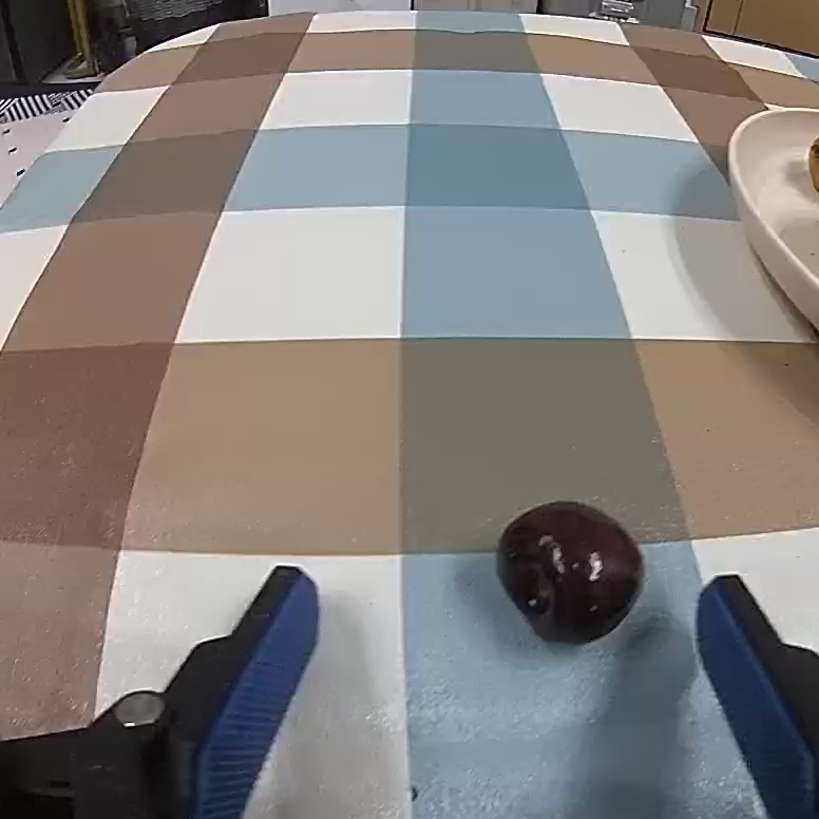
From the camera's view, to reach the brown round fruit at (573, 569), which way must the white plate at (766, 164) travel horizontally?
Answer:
left
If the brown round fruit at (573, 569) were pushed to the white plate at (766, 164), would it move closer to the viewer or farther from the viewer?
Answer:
farther
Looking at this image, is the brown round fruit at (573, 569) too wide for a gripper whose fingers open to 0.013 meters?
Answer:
yes
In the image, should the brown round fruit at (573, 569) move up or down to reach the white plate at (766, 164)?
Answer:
up
